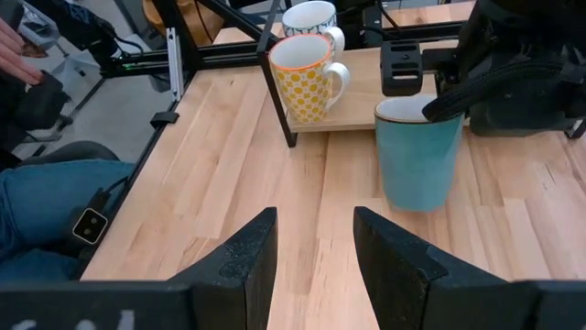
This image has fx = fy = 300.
(1) So in this frame, is the gripper off to the right or the left of the white handle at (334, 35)?
[1] right
[2] left
Solution: [2]
(2) In terms of the image's left and right, which way does the blue-and-white patterned mug at (309, 17) go to reach the teal mug at (417, 143)?
[1] left
[2] right
Solution: [2]
(3) Toward the blue-and-white patterned mug at (309, 17) in the image: is the yellow-dotted mug at (308, 86) moved up or down?
[1] up
[2] down
Solution: [1]
(4) With the teal mug at (417, 143) as the fixed target, is the white handle moved down or up in the image?
[1] down
[2] up
Solution: [1]
